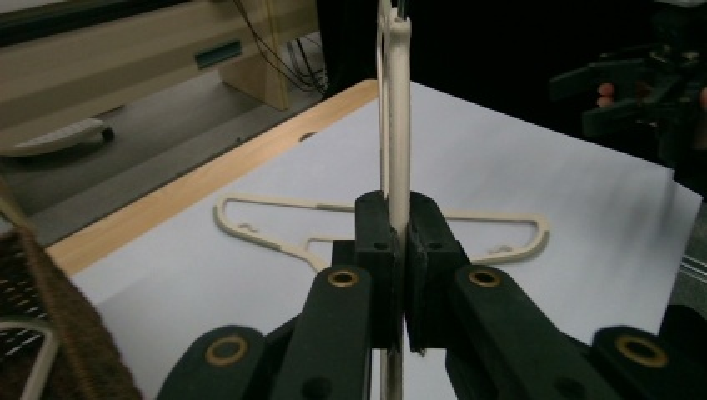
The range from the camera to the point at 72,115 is 1.226 m.
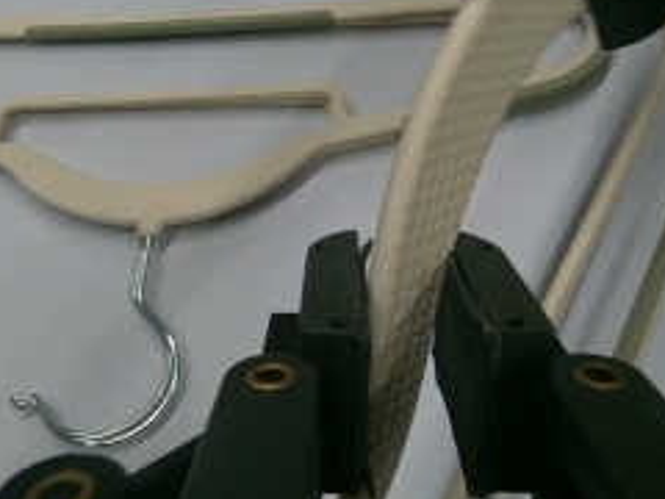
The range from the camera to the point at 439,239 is 0.091 m.
